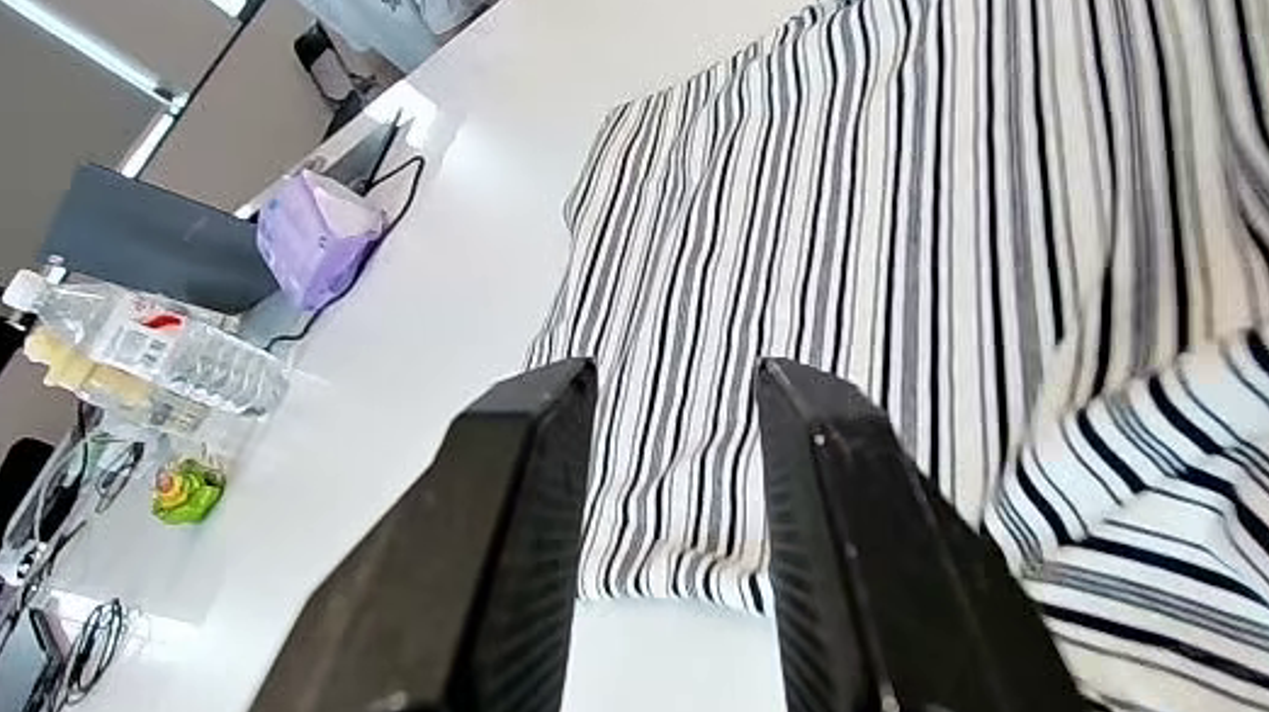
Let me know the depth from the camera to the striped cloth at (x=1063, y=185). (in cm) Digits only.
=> 23.3
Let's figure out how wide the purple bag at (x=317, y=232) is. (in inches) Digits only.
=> 4.5
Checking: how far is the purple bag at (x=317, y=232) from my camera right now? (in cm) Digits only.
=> 71.7
